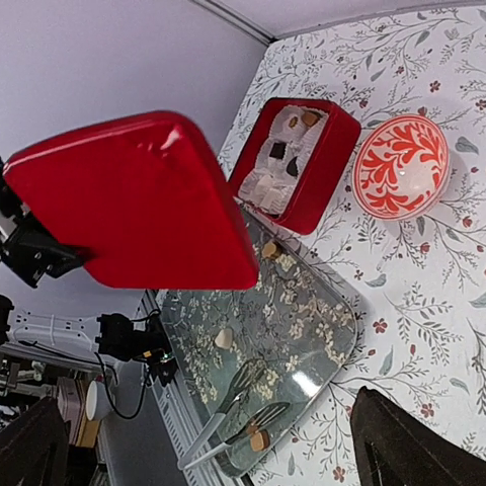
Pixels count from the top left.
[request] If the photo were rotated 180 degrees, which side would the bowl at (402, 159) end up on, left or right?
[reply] left
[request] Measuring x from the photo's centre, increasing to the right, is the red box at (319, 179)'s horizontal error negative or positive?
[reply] positive
